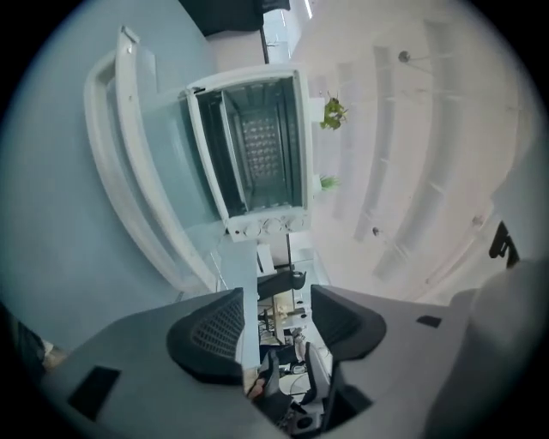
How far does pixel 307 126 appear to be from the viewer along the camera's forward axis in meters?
0.238

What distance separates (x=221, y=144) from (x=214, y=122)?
56 mm

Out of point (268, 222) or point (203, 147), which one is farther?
point (268, 222)

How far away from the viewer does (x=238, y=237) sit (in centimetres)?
37.5

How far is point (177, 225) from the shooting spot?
0.123 meters

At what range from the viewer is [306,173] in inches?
11.67

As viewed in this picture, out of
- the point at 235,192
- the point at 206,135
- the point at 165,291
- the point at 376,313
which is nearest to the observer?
the point at 376,313

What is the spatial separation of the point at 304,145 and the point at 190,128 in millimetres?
257

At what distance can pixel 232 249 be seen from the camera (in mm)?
492

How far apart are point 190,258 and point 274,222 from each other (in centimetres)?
24.4

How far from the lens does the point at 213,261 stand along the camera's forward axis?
314 mm

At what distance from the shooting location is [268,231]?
36.2 centimetres

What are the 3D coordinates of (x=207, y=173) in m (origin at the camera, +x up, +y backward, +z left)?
(0.115, -0.268, 0.160)

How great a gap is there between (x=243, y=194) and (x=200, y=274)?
243 mm

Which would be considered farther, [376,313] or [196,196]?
[196,196]

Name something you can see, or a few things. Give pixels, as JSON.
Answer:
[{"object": "tray", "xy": [129, 171]}, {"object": "oven", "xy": [253, 151]}]

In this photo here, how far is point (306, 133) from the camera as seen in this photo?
0.246 metres

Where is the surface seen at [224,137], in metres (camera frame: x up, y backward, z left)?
(0.206, -0.266, 0.125)
